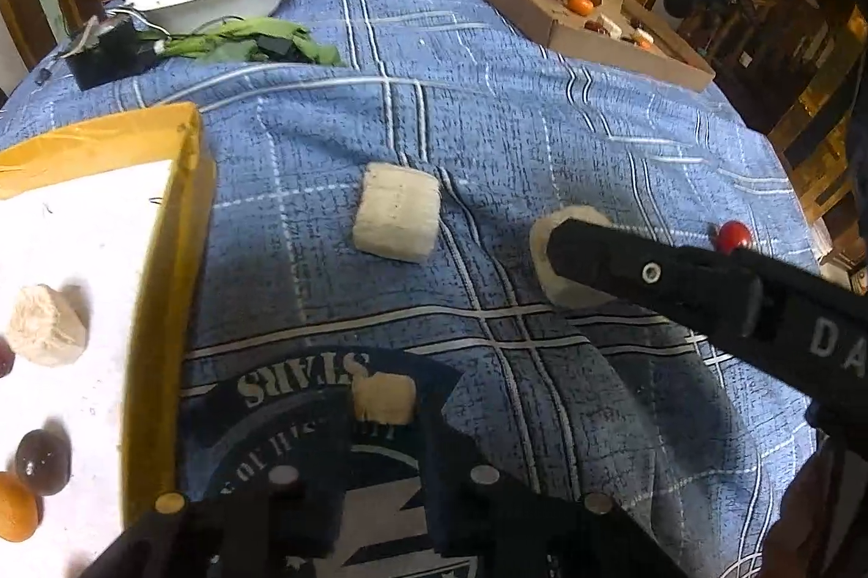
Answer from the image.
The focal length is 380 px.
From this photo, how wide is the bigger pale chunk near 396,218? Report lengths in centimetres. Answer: Approximately 3.0 cm.
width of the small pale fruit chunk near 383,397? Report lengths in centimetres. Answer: It measures about 2.1 cm.
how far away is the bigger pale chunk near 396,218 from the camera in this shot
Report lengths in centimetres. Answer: About 13.2 cm.
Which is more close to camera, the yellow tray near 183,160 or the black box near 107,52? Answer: The yellow tray, it seems.
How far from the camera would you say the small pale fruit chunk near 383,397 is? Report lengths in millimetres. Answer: The depth is 115 mm.
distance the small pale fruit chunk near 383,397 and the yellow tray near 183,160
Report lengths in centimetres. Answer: That's roughly 11.5 cm.
